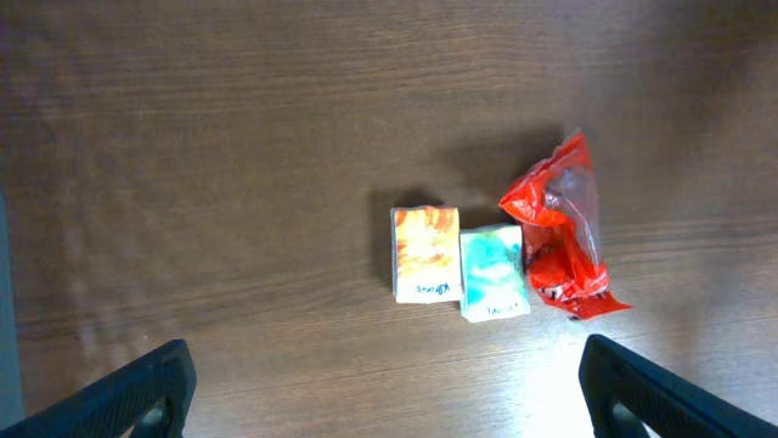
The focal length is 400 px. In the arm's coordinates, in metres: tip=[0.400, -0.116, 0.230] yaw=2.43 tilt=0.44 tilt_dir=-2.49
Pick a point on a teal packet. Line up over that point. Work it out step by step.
Teal packet: pixel (495, 299)
Where the gripper would land: (361, 253)
Offset right in the image ≈ 0.107 m
Offset up in the image ≈ -0.035 m
Image right, in the arm's axes = (cos(yaw), sin(yaw)) = (cos(2.43), sin(2.43)) = (-0.757, 0.653)
Image up, in the arm's axes = (-sin(yaw), cos(yaw)) = (-0.653, -0.757)
Move = offset right × image right + offset up × image up = 0.107 × (-0.757, 0.653) + (-0.035) × (-0.653, -0.757) = (-0.058, 0.096) m
New position = tip + move = (0.400, -0.116) + (-0.058, 0.096) = (0.342, -0.020) m
Length of the move = √((-0.058)² + 0.096²) = 0.112 m
Lined up to begin with (within 0.02 m)? 0.112 ≥ 0.02, so no
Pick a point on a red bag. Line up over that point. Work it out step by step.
Red bag: pixel (550, 200)
Where the gripper would land: (361, 253)
Offset right in the image ≈ 0.152 m
Offset up in the image ≈ 0.046 m
Image right, in the arm's axes = (cos(yaw), sin(yaw)) = (cos(2.43), sin(2.43)) = (-0.757, 0.653)
Image up, in the arm's axes = (-sin(yaw), cos(yaw)) = (-0.653, -0.757)
Move = offset right × image right + offset up × image up = 0.152 × (-0.757, 0.653) + 0.046 × (-0.653, -0.757) = (-0.145, 0.064) m
New position = tip + move = (0.400, -0.116) + (-0.145, 0.064) = (0.255, -0.052) m
Length of the move = √((-0.145)² + 0.064²) = 0.158 m
Lined up to begin with (within 0.02 m)? 0.158 ≥ 0.02, so no
